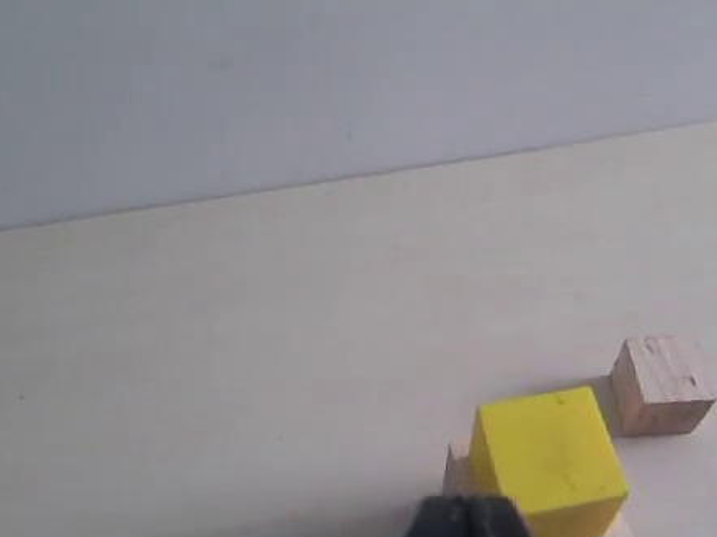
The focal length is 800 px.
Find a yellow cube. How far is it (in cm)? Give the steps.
Location: (543, 452)
Opposite edges: (476, 486), (616, 454)
Apparent size = sqrt((616 - 476)^2 + (486 - 454)^2) = 144 px
Actual size: about 7.3 cm
Distance from the camera = focal length * actual size / apparent size = 800 * 7.3 / 144 = 40.6 cm
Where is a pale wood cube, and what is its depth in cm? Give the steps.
Location: (662, 390)
Opposite edges: (658, 337), (667, 435)
Apparent size = sqrt((667 - 658)^2 + (435 - 337)^2) = 98 px
Actual size: about 6.8 cm
Distance from the camera = focal length * actual size / apparent size = 800 * 6.8 / 98 = 55.5 cm
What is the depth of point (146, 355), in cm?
55.6
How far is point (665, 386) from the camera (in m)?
0.52
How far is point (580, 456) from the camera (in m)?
0.39
